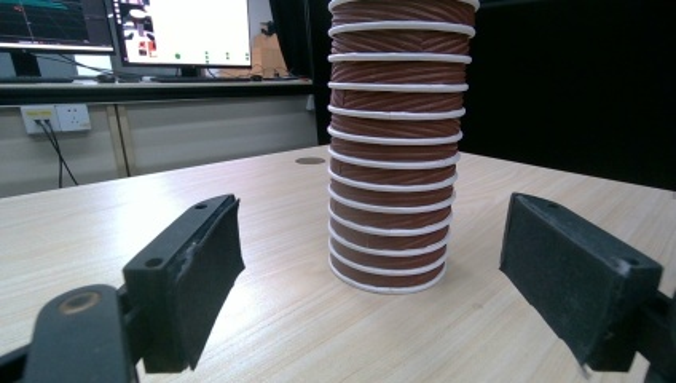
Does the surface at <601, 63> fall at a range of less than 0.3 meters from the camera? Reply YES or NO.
NO.

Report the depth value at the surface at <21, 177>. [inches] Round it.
44 inches.

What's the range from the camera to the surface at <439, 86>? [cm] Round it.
18 centimeters.

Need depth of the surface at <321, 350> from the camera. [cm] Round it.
18 centimeters.

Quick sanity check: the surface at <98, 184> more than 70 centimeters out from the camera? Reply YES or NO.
NO.

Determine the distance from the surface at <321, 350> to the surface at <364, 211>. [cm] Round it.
8 centimeters.

